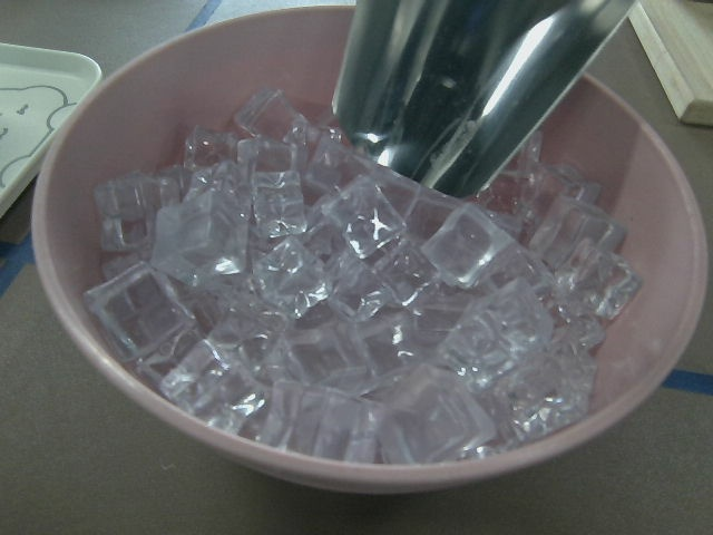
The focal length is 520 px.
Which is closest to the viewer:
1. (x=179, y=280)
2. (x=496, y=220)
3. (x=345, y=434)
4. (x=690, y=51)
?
(x=345, y=434)

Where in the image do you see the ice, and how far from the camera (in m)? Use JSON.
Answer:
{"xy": [334, 323], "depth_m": 0.168}

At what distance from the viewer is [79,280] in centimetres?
14.5

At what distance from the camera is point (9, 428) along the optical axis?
199 millimetres

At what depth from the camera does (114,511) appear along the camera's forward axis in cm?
18.4

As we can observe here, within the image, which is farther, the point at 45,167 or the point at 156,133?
the point at 156,133

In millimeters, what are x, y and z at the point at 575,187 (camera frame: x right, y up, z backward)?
(87, 33, -207)

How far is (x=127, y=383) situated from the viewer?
11.2 centimetres

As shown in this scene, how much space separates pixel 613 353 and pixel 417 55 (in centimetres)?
12.4

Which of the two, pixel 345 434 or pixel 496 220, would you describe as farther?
pixel 496 220

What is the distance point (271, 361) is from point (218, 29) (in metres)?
0.145

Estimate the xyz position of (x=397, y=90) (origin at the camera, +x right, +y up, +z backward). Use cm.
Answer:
(1.6, 7.1, -20.6)

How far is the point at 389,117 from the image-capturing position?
0.701 feet

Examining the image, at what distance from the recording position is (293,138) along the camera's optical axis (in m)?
0.225

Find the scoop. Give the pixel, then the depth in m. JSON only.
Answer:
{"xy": [468, 79], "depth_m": 0.190}

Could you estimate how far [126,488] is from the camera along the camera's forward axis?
0.188 meters

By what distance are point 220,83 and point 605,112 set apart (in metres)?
0.157

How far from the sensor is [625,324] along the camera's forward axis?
16.3 centimetres

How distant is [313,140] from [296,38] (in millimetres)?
48
